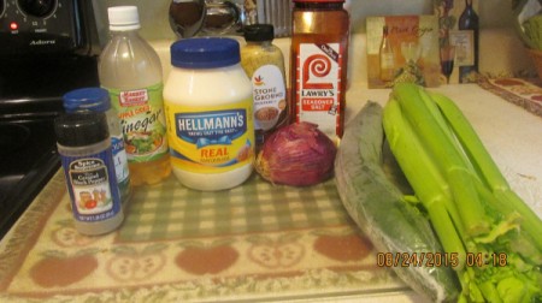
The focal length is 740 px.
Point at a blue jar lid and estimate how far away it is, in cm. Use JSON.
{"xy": [205, 53], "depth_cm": 86.1}
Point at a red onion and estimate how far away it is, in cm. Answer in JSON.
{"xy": [296, 155], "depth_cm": 91.3}
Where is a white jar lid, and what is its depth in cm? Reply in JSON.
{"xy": [123, 18], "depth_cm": 88.2}
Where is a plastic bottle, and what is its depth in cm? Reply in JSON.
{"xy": [135, 95], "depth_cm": 90.0}
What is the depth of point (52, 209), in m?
0.881
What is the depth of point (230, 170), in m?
0.909
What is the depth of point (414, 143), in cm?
85.5
